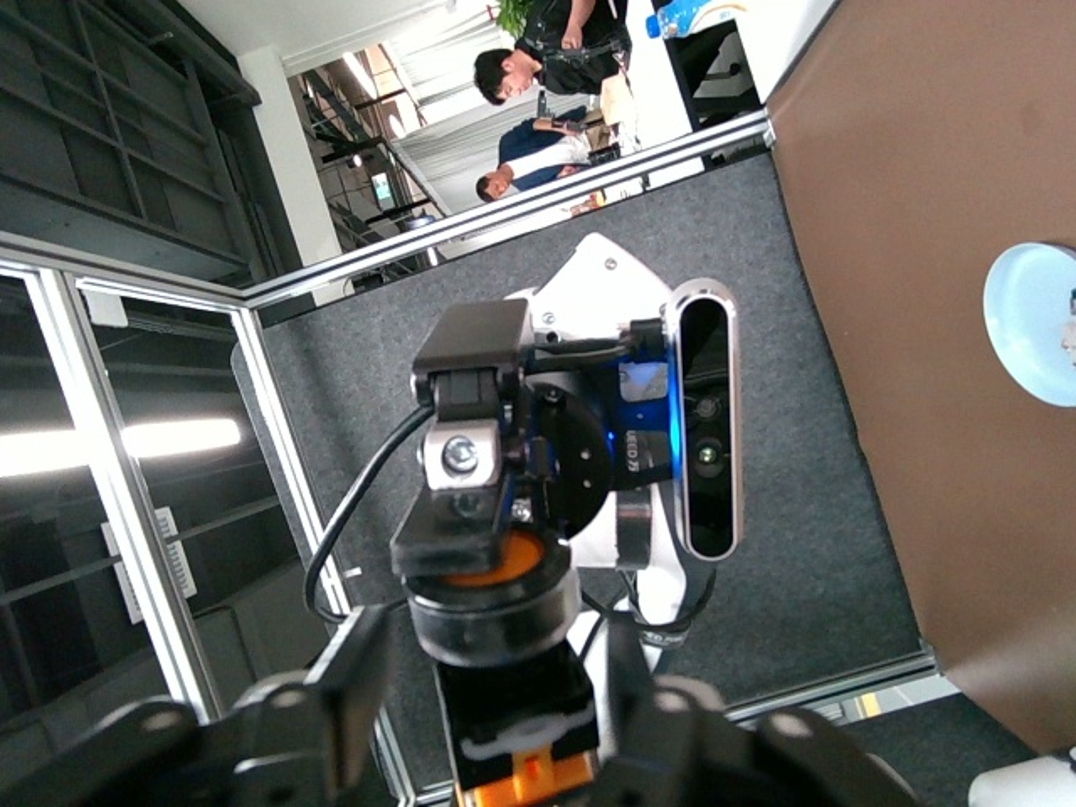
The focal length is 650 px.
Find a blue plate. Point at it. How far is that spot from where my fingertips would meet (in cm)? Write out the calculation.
Where the fingertips would meet: at (499, 643), depth: about 16.4 cm
Blue plate: at (1029, 290), depth: about 72.1 cm
Forward = object depth - fingertip depth = 72.1 - 16.4 = 55.7 cm
Right of the fingertips: about 55.6 cm
Down from the fingertips: about -19.0 cm
Distance = sqrt(forward^2 + right^2 + down^2) = sqrt(55.7^2 + 55.6^2 + (-19.0)^2) = 81.0 cm
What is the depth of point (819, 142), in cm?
112.5
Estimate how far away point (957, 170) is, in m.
0.796
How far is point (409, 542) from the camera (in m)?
0.130
